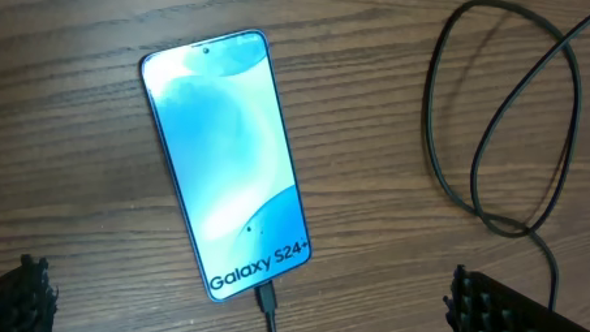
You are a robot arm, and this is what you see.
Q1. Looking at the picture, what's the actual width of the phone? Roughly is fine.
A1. about 7 centimetres

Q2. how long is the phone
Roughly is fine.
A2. about 16 centimetres

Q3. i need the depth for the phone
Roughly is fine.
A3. about 24 centimetres

